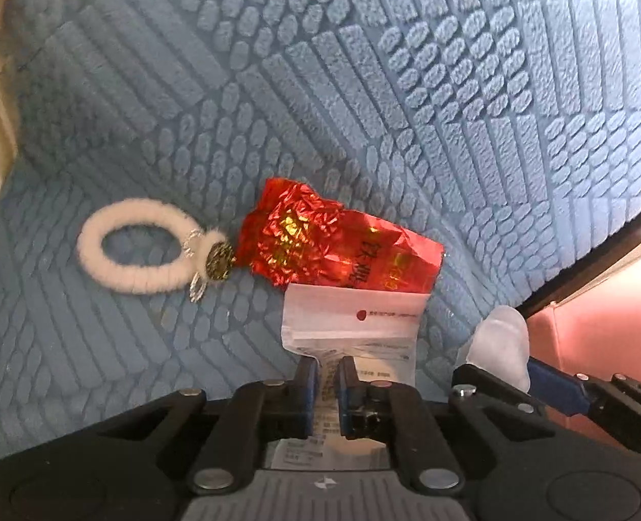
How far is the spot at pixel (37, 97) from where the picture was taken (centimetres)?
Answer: 14
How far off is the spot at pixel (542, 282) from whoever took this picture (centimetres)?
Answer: 25
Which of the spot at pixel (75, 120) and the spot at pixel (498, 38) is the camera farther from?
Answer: spot at pixel (75, 120)
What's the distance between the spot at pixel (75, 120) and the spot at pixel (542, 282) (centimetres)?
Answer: 31
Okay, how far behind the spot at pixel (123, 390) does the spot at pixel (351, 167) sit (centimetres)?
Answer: 5
